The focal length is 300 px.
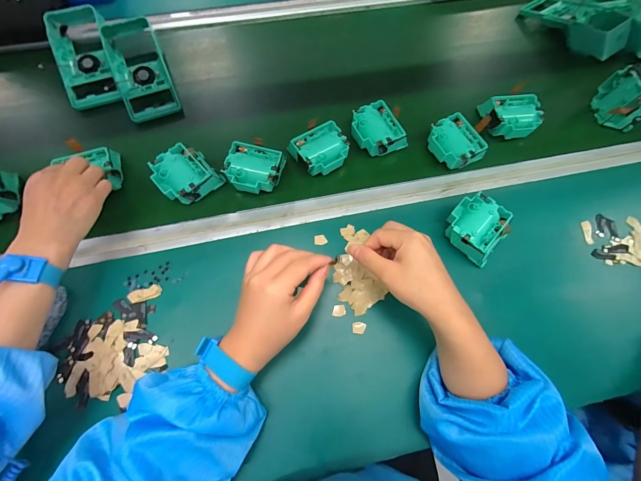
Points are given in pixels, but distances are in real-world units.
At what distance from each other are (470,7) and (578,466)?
30.98 inches

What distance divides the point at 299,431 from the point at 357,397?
7.9 centimetres

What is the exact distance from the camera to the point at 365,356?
1.247 feet

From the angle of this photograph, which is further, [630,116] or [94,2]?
[94,2]

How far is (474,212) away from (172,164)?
16.82 inches

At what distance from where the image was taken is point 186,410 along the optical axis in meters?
0.27

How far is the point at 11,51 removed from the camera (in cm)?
57.1

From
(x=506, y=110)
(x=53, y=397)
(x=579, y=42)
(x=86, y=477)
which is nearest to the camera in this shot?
(x=86, y=477)

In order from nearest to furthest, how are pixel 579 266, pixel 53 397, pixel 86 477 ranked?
pixel 86 477
pixel 53 397
pixel 579 266

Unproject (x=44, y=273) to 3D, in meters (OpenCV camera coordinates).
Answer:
(-0.285, 0.034, 0.310)

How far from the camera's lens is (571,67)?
0.56 m

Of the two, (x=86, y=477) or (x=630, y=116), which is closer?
(x=86, y=477)

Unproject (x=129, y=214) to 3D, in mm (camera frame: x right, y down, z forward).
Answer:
(-281, -38, 441)

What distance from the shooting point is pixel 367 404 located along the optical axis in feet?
1.19

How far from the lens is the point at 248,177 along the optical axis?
0.43 meters

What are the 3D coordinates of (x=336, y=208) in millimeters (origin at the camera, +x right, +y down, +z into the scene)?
(24, -48, 447)

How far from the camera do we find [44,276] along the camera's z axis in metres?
0.31

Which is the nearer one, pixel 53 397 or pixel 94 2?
pixel 53 397

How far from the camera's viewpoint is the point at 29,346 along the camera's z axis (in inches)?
11.63

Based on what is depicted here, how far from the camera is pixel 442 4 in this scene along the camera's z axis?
628 millimetres

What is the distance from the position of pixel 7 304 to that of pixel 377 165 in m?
0.47

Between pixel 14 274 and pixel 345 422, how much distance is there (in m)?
0.38

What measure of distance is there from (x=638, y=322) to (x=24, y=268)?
73.5cm
